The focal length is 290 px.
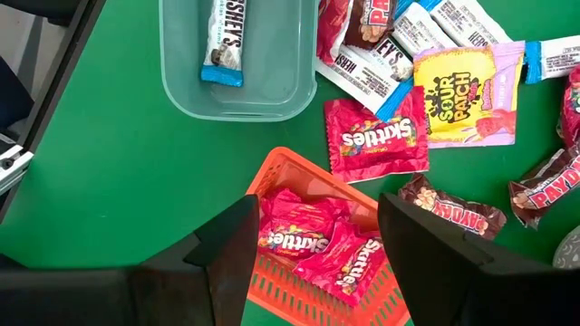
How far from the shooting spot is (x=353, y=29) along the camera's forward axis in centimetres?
22.2

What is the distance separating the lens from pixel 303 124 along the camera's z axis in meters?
0.256

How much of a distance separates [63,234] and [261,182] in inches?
8.43

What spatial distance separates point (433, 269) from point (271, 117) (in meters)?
0.152

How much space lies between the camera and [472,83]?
0.229 m

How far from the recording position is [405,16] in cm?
23.3

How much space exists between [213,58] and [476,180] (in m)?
0.248

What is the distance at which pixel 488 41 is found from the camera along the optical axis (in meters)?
0.231

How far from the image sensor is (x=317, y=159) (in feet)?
0.853

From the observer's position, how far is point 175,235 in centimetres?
27.6

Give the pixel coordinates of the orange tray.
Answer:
(299, 177)

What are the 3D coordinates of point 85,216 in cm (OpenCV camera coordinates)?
(-19.2, 5.1, 27.7)

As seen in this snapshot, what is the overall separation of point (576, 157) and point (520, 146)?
0.119ft

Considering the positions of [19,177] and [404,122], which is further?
[19,177]

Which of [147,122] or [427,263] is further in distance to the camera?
[147,122]

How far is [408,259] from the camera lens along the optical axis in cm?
8.4

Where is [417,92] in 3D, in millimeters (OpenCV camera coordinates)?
(105, -58, 239)

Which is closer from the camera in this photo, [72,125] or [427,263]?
[427,263]
